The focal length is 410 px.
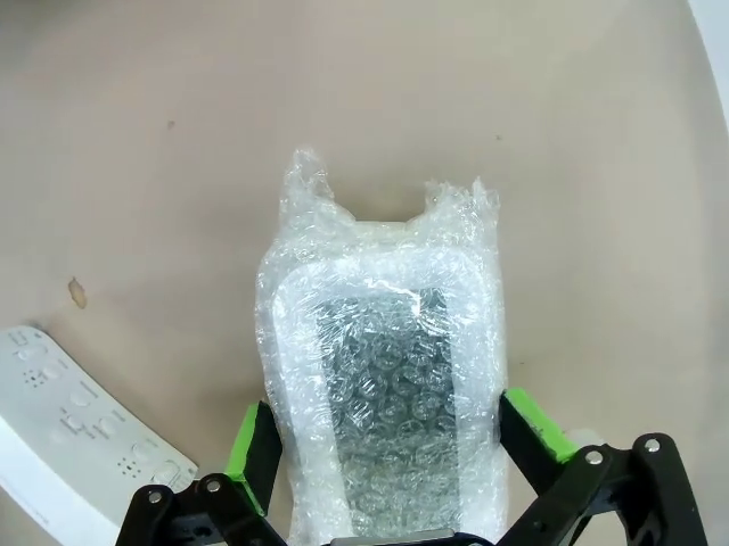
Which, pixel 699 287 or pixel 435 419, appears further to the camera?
pixel 699 287

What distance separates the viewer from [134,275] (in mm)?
175

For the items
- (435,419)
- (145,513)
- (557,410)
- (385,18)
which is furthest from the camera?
(557,410)

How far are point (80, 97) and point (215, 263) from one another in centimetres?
12.1

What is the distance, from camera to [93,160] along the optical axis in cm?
16.9

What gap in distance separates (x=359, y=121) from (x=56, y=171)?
0.160m

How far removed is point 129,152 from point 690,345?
1.031ft

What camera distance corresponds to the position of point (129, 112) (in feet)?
0.547

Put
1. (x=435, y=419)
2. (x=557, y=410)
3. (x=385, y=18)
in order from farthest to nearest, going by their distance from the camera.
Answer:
(x=557, y=410)
(x=385, y=18)
(x=435, y=419)

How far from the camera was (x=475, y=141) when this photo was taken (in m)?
0.169

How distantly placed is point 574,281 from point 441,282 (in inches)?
3.59

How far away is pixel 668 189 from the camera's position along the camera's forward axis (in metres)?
0.170

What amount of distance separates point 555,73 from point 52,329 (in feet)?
0.948

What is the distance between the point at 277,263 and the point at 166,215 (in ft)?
0.272

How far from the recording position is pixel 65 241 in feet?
0.569

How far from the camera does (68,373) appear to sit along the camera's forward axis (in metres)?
0.163

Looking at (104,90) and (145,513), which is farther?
(104,90)

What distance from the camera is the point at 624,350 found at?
0.179m

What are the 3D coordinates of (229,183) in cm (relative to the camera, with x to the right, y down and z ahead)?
(-5.8, -4.0, 17.1)

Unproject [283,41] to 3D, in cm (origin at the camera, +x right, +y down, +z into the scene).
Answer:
(-3.6, -10.6, 16.4)

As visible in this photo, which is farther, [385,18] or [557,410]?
[557,410]

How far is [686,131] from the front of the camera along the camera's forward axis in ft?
0.545

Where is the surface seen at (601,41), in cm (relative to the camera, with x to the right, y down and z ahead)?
(12.3, -12.1, 16.2)
